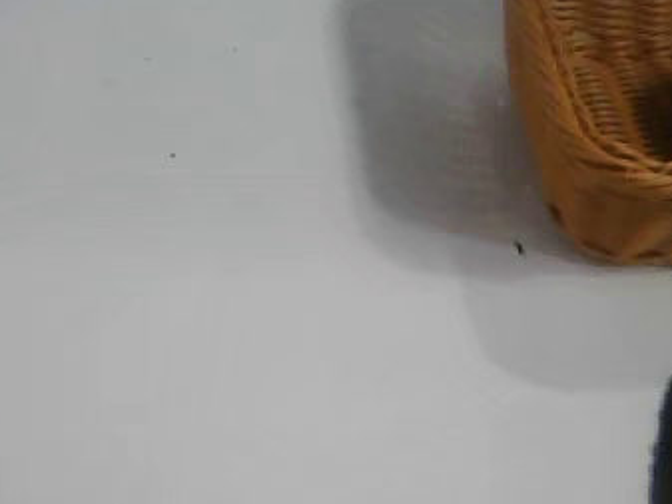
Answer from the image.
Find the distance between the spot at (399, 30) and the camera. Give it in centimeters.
roughly 56.0cm
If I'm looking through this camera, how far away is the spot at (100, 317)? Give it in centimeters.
roughly 42.9cm
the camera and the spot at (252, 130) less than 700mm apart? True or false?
true
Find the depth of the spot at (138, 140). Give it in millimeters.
roughly 493mm
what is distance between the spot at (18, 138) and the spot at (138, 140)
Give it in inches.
roughly 2.2in
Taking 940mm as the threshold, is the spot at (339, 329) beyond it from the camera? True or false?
false
